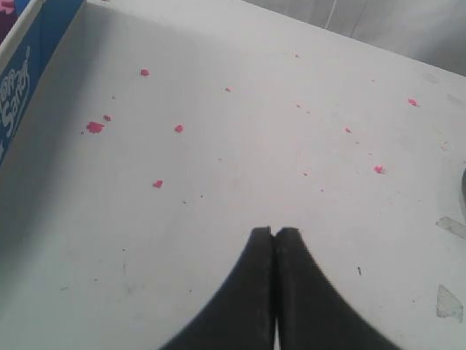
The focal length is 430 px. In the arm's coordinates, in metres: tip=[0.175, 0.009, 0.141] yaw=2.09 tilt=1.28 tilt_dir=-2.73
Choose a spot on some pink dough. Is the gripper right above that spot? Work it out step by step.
Pink dough: at (8, 14)
Going straight down, the gripper lands: below the picture
Error right in the picture ≈ -0.205 m
Error up in the picture ≈ 0.306 m
Picture right, in the arm's axes = (cos(yaw), sin(yaw)) = (cos(2.09), sin(2.09)) = (-0.496, 0.868)
Picture up, in the arm's axes = (-sin(yaw), cos(yaw)) = (-0.868, -0.496)
Move = error right × picture right + error up × picture up = -0.205 × (-0.496, 0.868) + 0.306 × (-0.868, -0.496) = (-0.164, -0.330) m
Goal = tip + move = (0.175, 0.009) + (-0.164, -0.330) = (0.011, -0.321) m
Length of the move = √((-0.164)² + (-0.330)²) = 0.369 m
Lined up (within 0.02 m)? 0.369 ≥ 0.02, so no
